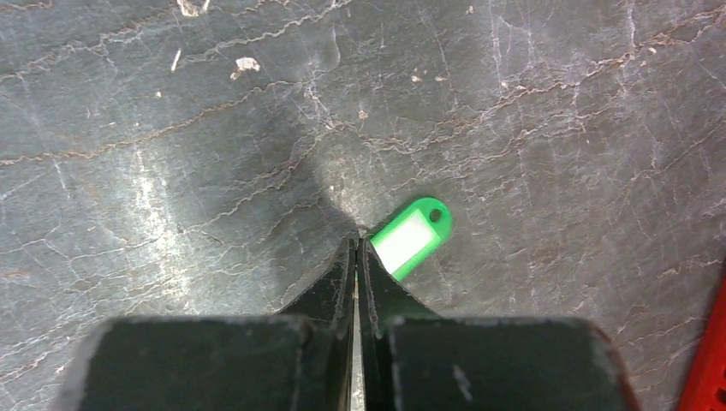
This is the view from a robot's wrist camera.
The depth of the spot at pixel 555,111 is 166 millimeters.
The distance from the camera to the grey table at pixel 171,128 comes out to 130 millimeters.
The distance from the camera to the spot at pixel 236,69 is 130 millimeters.
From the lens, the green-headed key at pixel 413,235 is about 156 millimeters away.
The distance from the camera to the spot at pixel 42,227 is 127 millimeters.
